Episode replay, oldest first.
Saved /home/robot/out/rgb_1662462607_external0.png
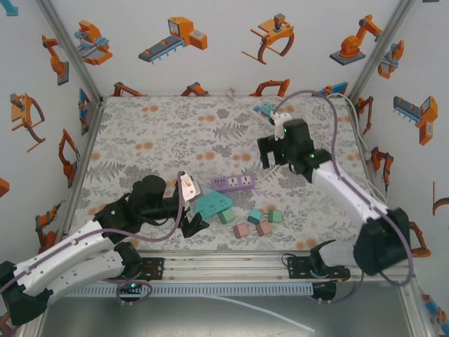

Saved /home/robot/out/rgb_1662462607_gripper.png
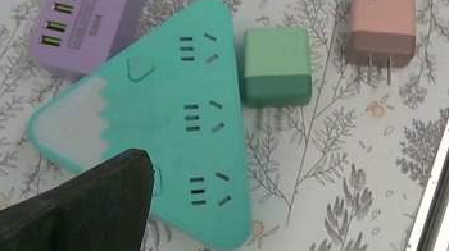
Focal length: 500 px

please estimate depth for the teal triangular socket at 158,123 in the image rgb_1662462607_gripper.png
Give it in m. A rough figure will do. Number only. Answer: 0.28
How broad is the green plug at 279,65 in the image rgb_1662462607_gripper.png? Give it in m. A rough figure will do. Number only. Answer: 0.04
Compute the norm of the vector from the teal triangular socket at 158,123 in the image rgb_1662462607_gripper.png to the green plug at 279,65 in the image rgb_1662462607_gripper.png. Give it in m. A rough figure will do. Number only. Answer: 0.08
